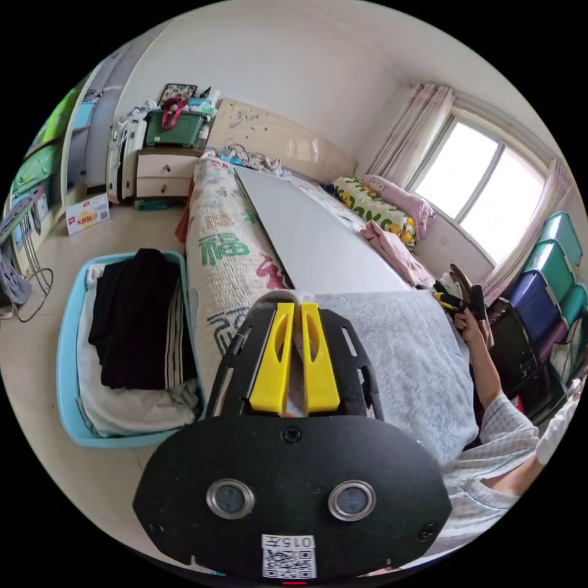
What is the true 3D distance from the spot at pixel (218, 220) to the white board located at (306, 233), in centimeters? ~39.4cm
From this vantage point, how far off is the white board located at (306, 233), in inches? ~30.2in
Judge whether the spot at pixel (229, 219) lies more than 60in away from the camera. No
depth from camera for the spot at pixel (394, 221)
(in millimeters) ~2005mm
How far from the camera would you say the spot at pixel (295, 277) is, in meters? ~0.482m
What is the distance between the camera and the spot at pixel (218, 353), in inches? ~11.8in
